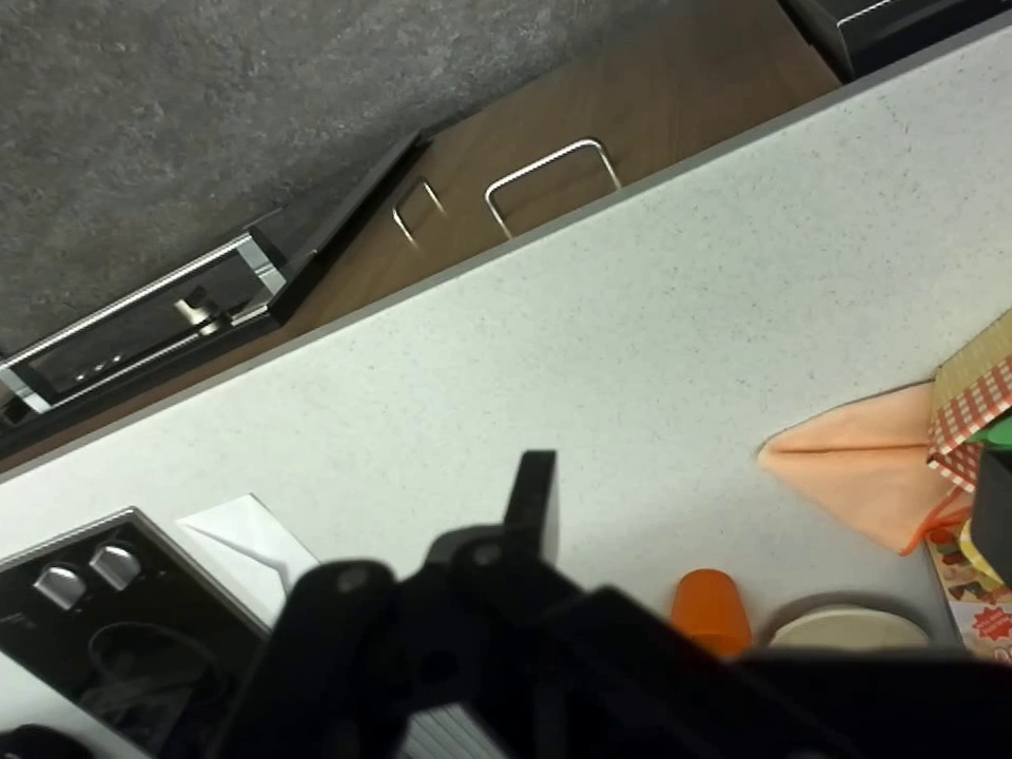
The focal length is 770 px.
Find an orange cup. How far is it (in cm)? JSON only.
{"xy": [708, 606], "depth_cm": 66.3}
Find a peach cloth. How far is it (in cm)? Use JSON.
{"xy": [860, 452], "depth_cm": 60.7}
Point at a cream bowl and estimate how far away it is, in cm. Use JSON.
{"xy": [851, 630], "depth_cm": 71.4}
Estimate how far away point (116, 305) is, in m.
0.95
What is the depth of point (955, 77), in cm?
44.2
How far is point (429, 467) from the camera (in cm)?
65.7
